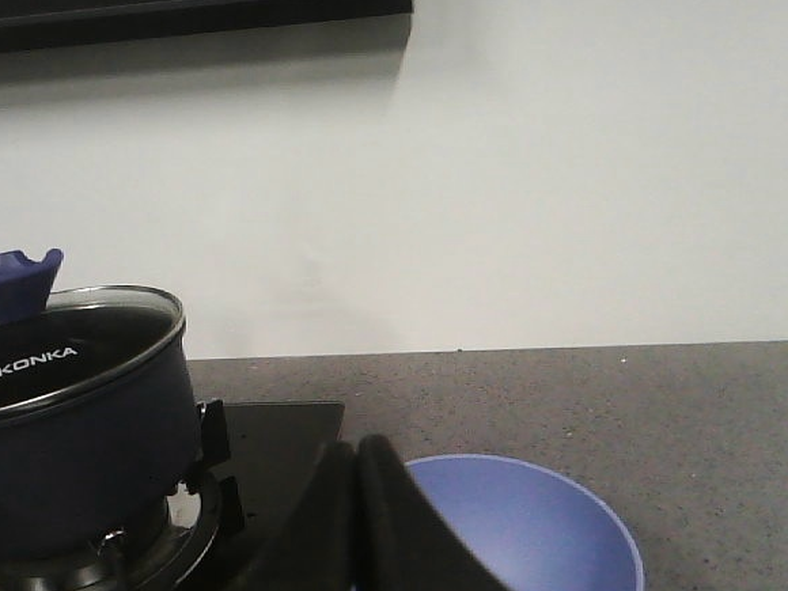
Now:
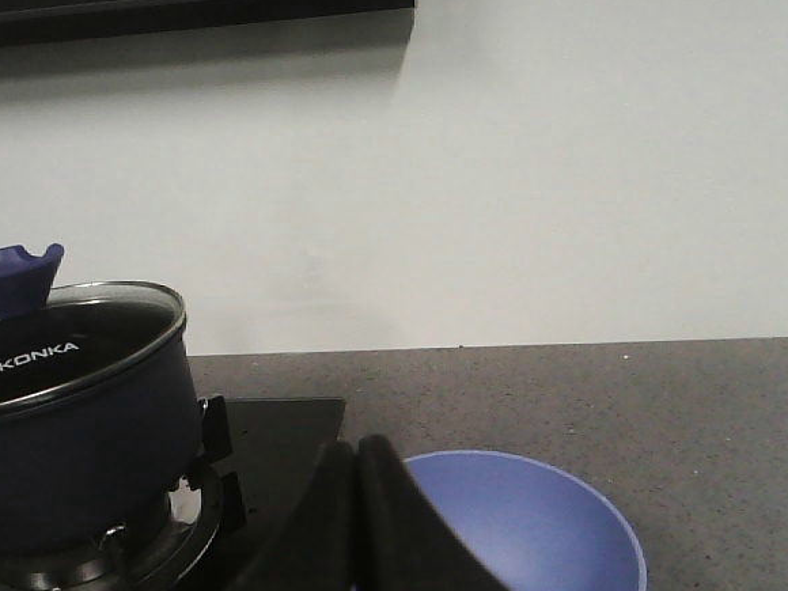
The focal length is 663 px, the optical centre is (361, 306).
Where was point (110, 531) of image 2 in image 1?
[109, 536]
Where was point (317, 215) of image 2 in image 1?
[315, 219]
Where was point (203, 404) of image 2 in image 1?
[201, 408]
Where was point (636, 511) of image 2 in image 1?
[634, 514]
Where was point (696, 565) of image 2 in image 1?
[694, 569]
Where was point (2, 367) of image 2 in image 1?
[1, 372]
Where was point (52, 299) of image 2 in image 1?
[51, 304]
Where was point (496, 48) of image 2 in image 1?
[494, 53]
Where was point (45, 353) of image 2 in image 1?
[44, 359]
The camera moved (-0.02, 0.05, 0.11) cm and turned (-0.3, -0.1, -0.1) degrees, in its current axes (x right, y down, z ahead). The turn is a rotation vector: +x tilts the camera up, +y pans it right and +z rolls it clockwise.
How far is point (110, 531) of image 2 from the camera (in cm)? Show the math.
Match in image 1: (109, 536)
Lens distortion: small
Without the rotation = (109, 536) rotated by (0.3, 0.1, 0.1) degrees = (110, 532)
Disparity in y = 532 - 531 = 1 px, too small to triangulate
Estimated depth ≈ 35.2 cm
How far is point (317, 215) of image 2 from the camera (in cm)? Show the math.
Match in image 1: (315, 219)
Lens distortion: small
Without the rotation = (315, 219) rotated by (0.3, 0.1, 0.1) degrees = (316, 215)
Disparity in x = 316 - 317 = -1 px, too small to triangulate
Estimated depth ≈ 62.0 cm
